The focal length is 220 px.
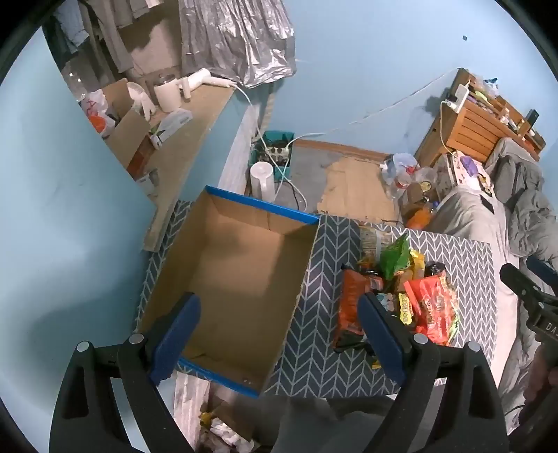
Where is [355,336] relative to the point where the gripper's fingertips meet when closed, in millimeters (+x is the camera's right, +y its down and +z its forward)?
(134, 140, 189)

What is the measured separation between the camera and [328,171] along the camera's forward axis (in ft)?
4.610

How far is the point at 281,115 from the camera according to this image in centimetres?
127.1

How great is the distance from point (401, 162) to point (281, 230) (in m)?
1.287

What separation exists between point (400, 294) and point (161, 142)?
0.737 metres

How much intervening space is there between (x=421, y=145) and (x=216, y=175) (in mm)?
1410

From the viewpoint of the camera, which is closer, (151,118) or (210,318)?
(210,318)

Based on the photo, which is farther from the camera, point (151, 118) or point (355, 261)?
point (151, 118)

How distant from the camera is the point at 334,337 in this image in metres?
0.337

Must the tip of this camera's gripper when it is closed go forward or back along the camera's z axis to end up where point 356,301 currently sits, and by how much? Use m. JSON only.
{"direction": "forward", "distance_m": 0.219}

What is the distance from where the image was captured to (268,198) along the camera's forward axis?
1.214 m

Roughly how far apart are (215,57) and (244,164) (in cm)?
66.4

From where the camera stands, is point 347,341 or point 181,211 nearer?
point 347,341

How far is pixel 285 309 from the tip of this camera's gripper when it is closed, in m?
0.283

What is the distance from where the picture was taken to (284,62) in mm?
703

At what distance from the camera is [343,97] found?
3.467 ft

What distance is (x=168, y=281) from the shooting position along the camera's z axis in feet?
1.122

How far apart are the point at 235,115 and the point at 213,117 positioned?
0.356 meters

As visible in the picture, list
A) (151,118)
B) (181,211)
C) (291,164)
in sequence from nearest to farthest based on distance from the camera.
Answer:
(181,211) < (151,118) < (291,164)

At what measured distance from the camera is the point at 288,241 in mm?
446

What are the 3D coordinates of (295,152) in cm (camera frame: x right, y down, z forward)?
(12.8, -60.4, 147.4)

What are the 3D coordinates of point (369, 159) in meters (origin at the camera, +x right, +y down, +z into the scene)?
(0.703, -0.574, 1.454)

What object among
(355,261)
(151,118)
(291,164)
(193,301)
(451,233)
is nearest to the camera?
(193,301)

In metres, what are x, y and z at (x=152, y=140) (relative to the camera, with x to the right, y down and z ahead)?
(-0.370, -0.278, 0.507)

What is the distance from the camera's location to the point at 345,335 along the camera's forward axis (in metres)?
0.324

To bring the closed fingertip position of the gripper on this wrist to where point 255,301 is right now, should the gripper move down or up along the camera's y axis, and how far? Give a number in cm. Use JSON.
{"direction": "down", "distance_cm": 9.4}

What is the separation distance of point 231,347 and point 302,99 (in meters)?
1.328
